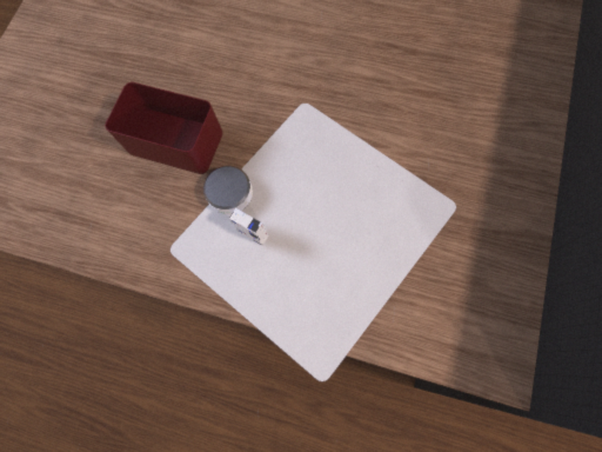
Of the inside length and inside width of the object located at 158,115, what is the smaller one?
101 mm
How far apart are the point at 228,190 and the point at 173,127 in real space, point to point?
198 mm
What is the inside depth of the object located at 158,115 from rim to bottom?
88 mm
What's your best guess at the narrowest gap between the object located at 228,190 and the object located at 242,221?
20 mm
